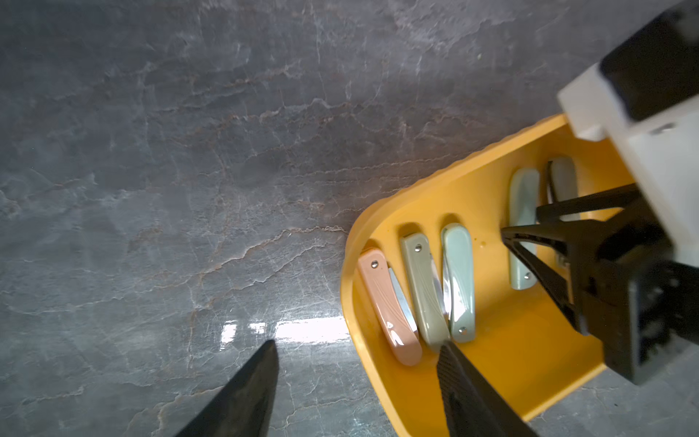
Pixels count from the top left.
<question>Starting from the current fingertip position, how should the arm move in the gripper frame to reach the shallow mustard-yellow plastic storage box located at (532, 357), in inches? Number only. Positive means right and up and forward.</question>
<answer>[5.3, -3.3, 2.2]</answer>
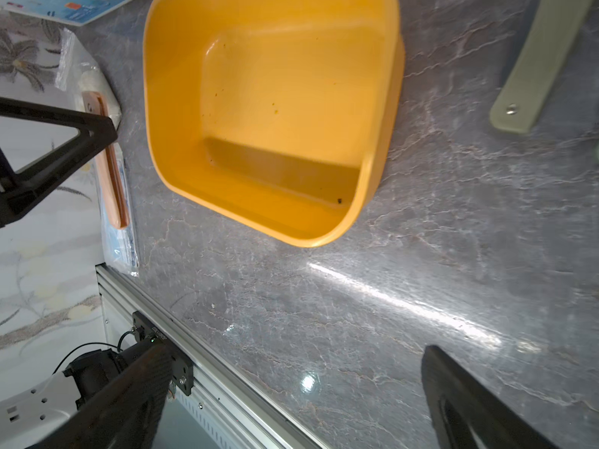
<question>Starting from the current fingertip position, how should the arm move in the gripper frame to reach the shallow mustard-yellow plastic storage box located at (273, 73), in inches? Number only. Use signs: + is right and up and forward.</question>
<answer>[-0.8, 3.6, 8.1]</answer>
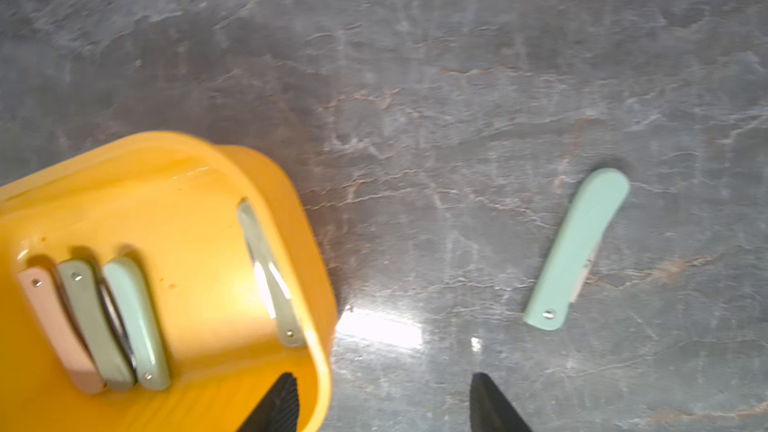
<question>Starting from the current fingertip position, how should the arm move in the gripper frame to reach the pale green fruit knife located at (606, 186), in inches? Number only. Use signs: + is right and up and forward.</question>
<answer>[4.8, 0.8, 4.0]</answer>
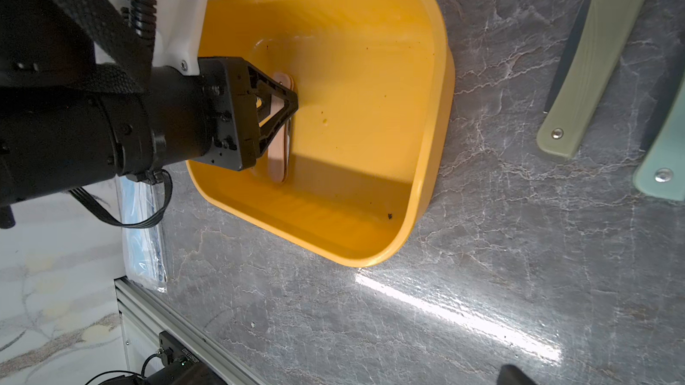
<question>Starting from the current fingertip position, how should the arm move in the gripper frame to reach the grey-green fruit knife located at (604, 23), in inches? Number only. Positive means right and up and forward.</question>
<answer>[5.2, 4.1, 4.6]</answer>
